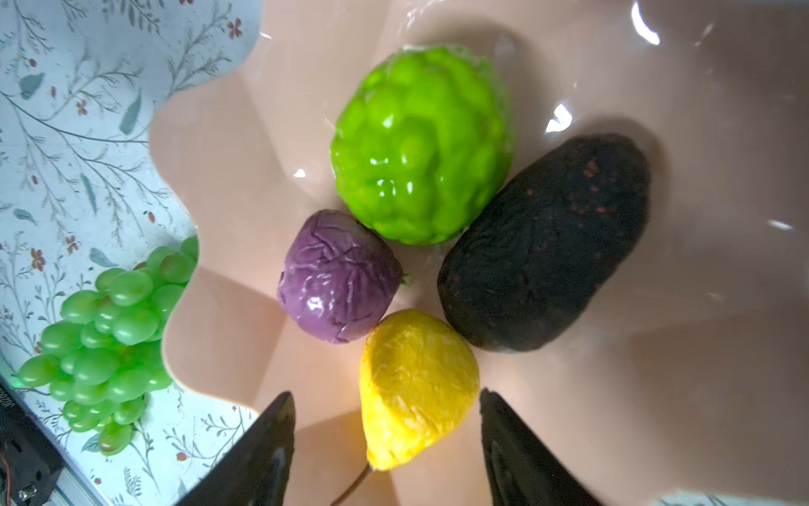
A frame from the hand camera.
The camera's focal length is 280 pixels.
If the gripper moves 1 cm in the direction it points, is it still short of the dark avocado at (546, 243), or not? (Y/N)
Y
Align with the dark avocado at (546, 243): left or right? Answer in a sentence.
I'd say right.
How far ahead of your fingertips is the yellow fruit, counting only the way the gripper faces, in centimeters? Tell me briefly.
1.3 cm ahead.
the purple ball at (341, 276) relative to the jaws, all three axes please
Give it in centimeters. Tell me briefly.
Should be 1.7 cm left, 2.9 cm up and 3.1 cm forward.
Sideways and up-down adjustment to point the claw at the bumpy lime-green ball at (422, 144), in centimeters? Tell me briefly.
Roughly 1.1 cm right and 7.5 cm up.
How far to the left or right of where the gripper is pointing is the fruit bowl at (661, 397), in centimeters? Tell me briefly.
10.3 cm right or so.
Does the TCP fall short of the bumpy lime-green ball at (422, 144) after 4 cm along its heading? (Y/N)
N
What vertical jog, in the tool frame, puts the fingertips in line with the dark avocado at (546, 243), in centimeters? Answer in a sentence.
It's 4.6 cm up.
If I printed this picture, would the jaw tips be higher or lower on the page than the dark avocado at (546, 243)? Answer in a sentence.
In the picture, the jaw tips appear lower than the dark avocado at (546, 243).
